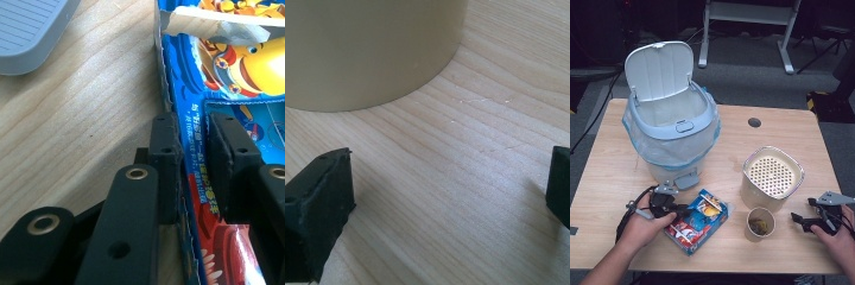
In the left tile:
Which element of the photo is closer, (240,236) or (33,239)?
(33,239)

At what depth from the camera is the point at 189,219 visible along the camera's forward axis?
86 mm

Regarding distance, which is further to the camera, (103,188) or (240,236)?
(103,188)

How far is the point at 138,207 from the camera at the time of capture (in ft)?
0.20

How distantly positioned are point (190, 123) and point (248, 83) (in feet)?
0.13

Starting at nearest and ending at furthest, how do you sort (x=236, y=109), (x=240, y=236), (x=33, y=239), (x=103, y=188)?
(x=33, y=239) → (x=240, y=236) → (x=103, y=188) → (x=236, y=109)

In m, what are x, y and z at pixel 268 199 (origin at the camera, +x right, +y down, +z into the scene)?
(0.032, 0.014, 0.061)

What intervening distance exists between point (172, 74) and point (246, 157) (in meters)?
0.05

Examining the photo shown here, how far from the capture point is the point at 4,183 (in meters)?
0.10

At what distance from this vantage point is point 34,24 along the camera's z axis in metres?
0.10

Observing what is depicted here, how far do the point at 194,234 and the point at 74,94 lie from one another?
0.267 ft

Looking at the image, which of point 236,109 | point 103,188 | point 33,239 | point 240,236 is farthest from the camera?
point 236,109

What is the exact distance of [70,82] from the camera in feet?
0.41

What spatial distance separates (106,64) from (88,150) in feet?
0.15

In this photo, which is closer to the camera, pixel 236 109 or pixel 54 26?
pixel 54 26

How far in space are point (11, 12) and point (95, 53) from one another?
0.04 meters

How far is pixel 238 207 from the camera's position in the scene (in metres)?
0.08

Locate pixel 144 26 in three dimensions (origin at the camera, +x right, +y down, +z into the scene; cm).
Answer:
(0.1, -6.8, 15.0)

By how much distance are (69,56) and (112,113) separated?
0.04m

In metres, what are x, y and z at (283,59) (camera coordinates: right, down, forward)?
(0.069, -0.041, 0.118)

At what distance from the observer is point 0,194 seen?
3.96 inches

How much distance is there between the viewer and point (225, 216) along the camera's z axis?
0.08m

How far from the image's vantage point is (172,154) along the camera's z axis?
7.6 cm
